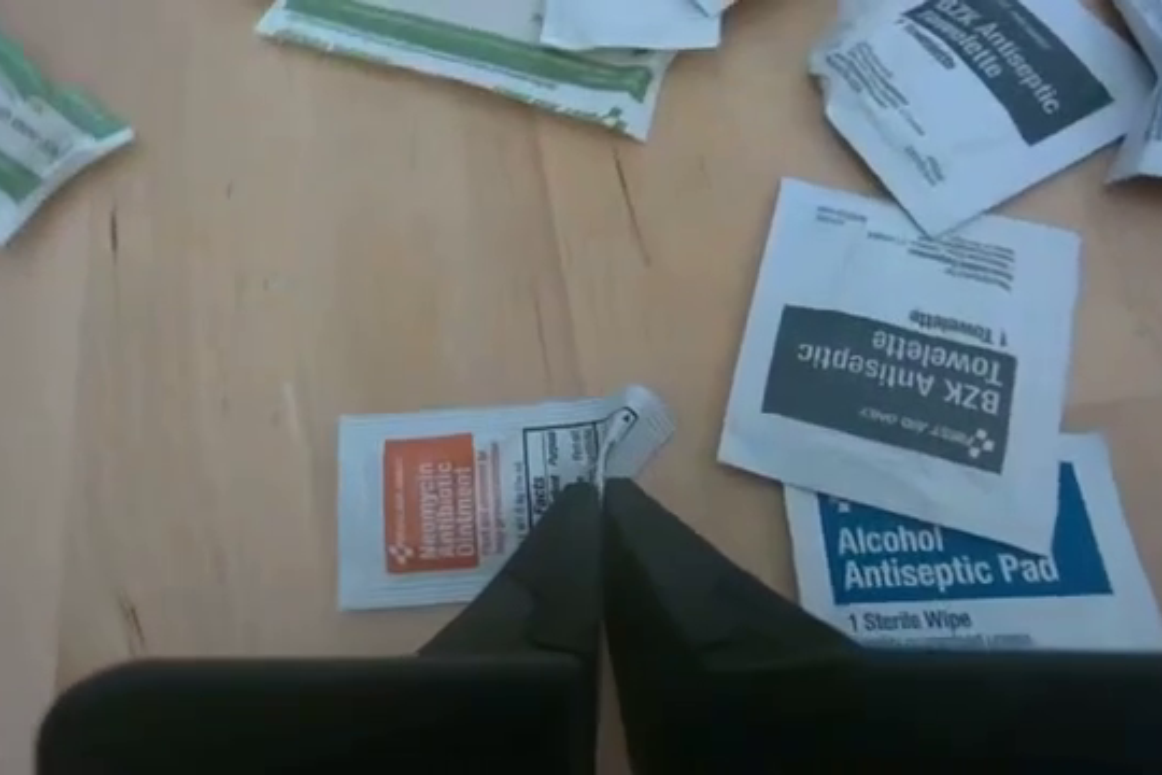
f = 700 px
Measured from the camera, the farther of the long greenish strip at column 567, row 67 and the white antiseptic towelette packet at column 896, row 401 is the long greenish strip.
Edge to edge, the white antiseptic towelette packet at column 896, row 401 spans 50 millimetres.
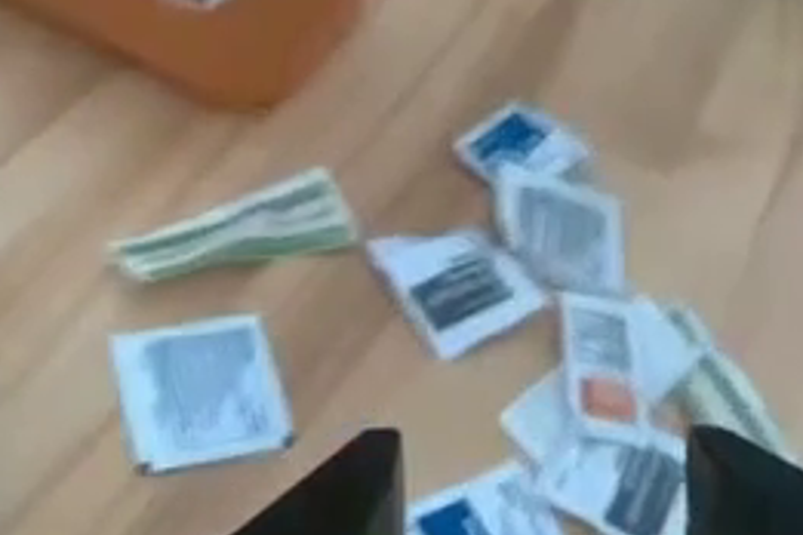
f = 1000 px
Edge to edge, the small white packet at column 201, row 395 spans 49 millimetres.
